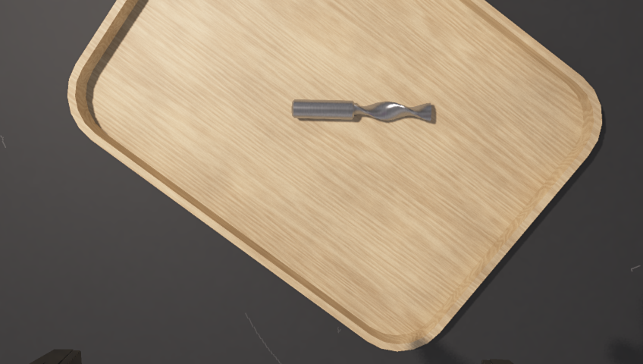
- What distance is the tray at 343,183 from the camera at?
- 33.2cm.
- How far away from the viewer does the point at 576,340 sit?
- 34.3cm.
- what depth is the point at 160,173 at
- 33.6cm.
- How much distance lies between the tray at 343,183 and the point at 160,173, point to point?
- 12.3cm.
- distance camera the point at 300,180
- 33.3cm.
